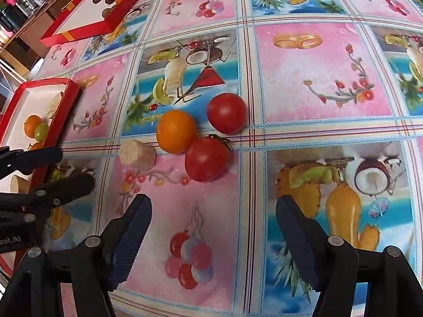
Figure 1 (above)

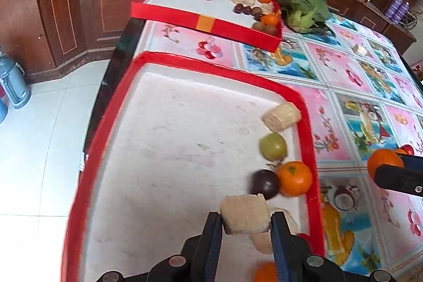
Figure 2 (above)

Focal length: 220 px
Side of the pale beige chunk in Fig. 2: right.
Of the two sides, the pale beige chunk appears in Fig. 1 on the left.
